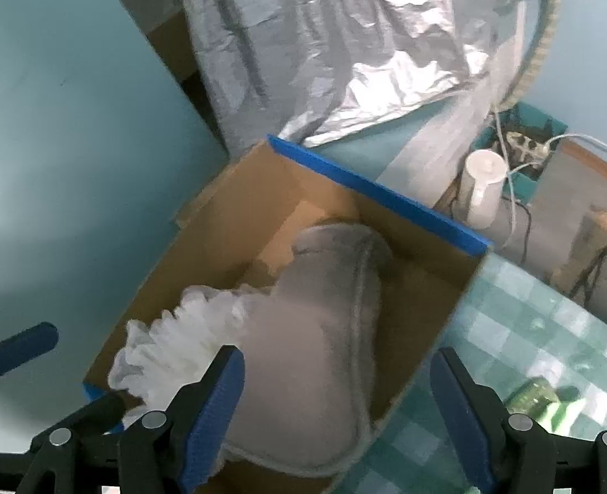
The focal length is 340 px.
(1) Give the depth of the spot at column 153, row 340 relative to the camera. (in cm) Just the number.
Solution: 24.5
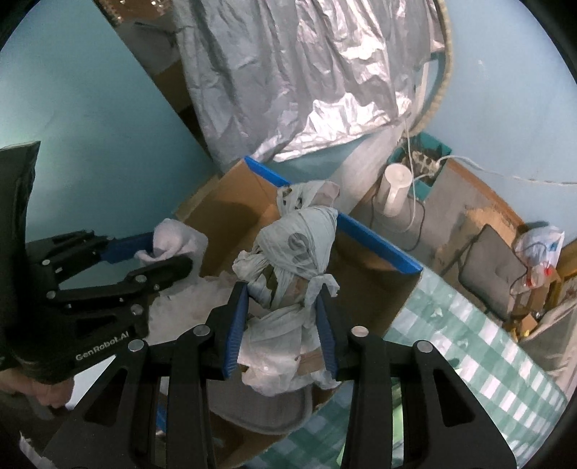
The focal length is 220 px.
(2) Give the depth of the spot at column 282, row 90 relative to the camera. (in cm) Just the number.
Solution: 28.6
